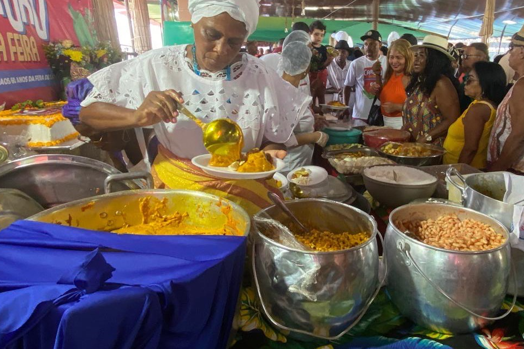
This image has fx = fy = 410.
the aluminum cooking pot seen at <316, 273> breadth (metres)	0.306
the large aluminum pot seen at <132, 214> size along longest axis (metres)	0.573
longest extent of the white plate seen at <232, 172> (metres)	0.271
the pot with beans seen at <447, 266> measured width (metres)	0.341
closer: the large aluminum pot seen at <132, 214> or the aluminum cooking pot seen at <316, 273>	aluminum cooking pot
